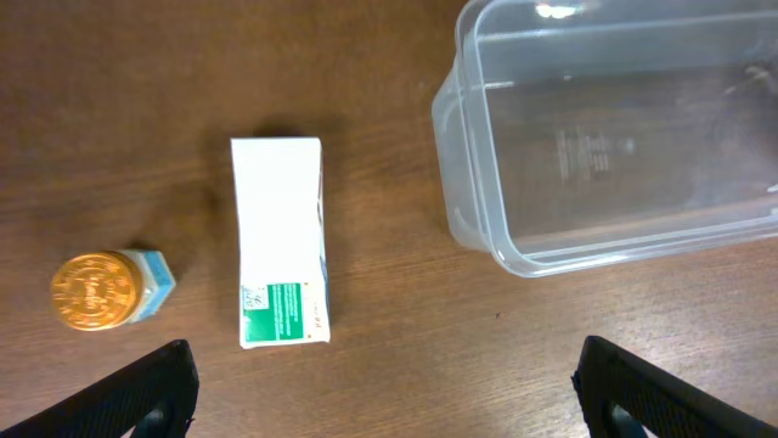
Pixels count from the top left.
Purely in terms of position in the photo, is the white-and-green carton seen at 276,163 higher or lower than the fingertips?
higher

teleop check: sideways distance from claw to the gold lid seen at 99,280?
6 inches left

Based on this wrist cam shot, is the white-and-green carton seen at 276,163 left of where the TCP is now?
yes

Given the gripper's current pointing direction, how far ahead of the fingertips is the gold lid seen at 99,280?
3 inches

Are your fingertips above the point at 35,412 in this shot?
yes

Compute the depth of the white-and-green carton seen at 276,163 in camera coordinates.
9 inches

